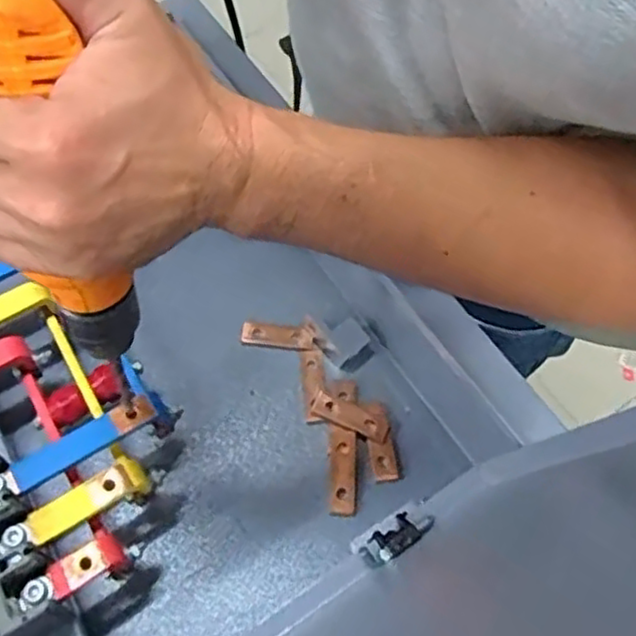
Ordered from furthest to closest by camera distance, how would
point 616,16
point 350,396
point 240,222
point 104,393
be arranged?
1. point 350,396
2. point 104,393
3. point 240,222
4. point 616,16

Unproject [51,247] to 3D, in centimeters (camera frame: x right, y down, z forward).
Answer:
(-9.7, -2.6, 24.6)

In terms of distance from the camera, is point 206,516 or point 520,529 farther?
point 520,529

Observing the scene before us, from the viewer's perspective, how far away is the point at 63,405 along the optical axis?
0.50m

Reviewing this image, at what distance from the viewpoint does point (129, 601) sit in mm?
498

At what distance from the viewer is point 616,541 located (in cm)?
54.5

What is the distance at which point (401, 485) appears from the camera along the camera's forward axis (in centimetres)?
54.4

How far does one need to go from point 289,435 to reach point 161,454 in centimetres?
9.9

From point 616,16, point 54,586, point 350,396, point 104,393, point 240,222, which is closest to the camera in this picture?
point 616,16

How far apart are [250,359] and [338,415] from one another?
8.6 cm

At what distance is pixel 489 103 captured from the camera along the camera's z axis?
28.9 cm

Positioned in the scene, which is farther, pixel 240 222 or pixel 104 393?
pixel 104 393

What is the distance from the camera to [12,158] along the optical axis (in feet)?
0.73

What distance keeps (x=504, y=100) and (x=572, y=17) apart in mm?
84

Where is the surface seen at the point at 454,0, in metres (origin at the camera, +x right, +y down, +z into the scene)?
(0.048, -0.111, 0.234)

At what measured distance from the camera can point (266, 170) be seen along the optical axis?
0.27 m

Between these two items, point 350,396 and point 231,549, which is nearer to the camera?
point 231,549

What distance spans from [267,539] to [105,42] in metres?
0.39

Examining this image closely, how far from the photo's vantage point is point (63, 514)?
44.4 centimetres

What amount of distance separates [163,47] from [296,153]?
0.211 feet

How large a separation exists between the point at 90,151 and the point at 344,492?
0.37m

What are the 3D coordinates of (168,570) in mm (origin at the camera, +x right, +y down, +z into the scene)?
(-107, 175, 511)

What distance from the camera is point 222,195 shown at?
0.27m
